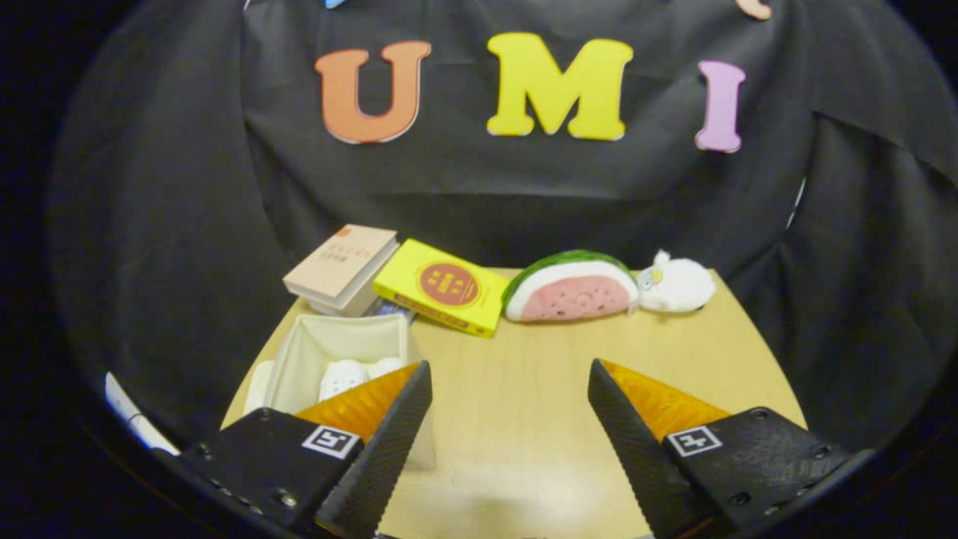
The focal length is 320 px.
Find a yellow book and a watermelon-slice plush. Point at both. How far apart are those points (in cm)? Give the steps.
Yellow book: pixel (433, 282), depth ≈ 61.8 cm
Watermelon-slice plush: pixel (576, 285), depth ≈ 60.3 cm
Offset across the image ≈ 28.5 cm
Depth offset = 61.8 − 60.3 = 1.5 cm
Straight-line distance = √(offset across the image² + depth offset²) = √(28.5² + 1.5²) = 28.5 cm
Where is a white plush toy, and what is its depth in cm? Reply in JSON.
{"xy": [677, 282], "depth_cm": 61.6}
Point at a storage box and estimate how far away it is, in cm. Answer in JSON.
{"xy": [328, 339], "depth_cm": 43.8}
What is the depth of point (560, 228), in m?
0.860
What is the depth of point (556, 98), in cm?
71.2
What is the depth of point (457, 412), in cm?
41.9
